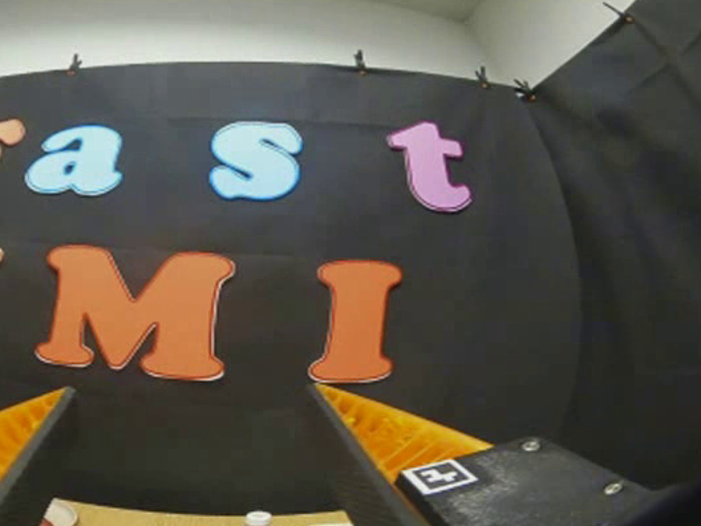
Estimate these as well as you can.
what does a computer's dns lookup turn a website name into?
an ip address
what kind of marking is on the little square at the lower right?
a black and white blocky marker
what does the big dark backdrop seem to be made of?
it looks like black fabric hung up with clips.
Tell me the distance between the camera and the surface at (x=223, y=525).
610 mm
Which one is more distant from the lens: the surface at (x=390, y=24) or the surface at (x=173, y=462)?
the surface at (x=390, y=24)
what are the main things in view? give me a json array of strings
["colorful cutout letters", "black backdrop", "clips", "white wall", "orange and black gripper fingers", "square marker tag", "tan surface"]
